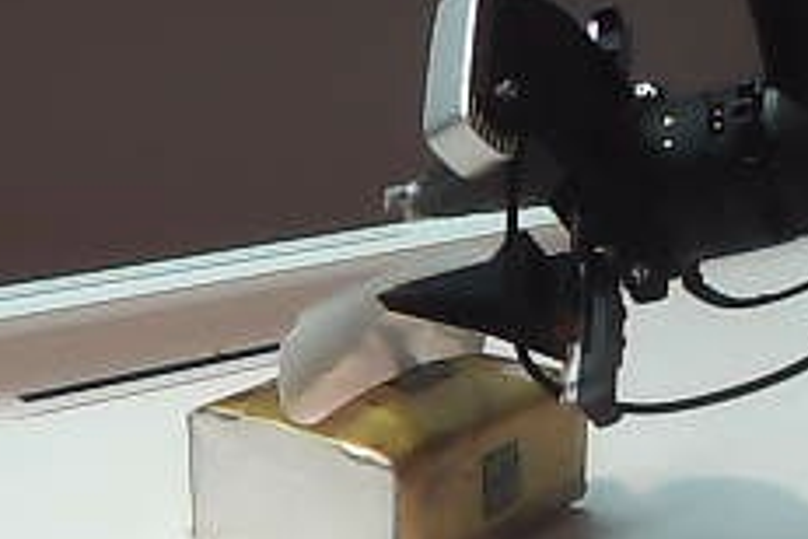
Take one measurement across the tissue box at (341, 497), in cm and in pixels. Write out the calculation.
True span ~ 16.1 cm
Edge pixels: (195, 516), (583, 466)
Span in the image = sqrt((583 - 195)**2 + (516 - 466)**2) = 391 px
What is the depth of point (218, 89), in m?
0.92
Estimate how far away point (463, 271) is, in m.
0.58
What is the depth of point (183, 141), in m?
0.92
